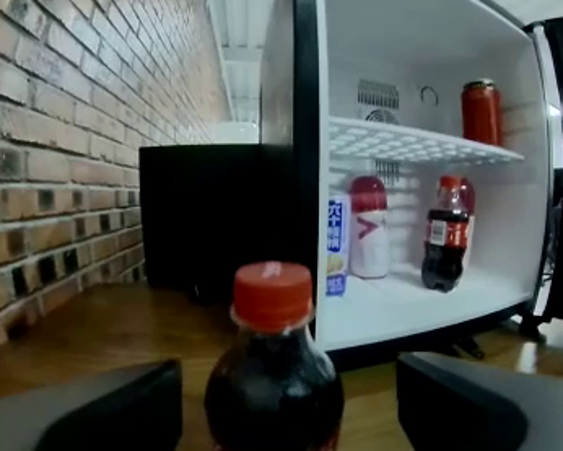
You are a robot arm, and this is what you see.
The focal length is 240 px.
What's the camera depth reading for the blue-and-white carton? Measure in cm. Return JSON.
=> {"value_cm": 29.1}
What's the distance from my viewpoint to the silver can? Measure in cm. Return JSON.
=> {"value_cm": null}
quick q: pixel (244, 105) farther from cam than the red cap @ (368, 192)? Return JSON.
=> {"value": true}
Can you tell how far the fridge @ (303, 119) is from the camera? Measure in cm. Return JSON.
=> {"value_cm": 18.8}
Give the 3D distance separating pixel (495, 298) and pixel (166, 313). Measure in cm. Return JSON.
=> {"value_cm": 50.0}
Estimate the distance from the camera to pixel (240, 57). Measure in cm. Return JSON.
=> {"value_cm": 255.1}
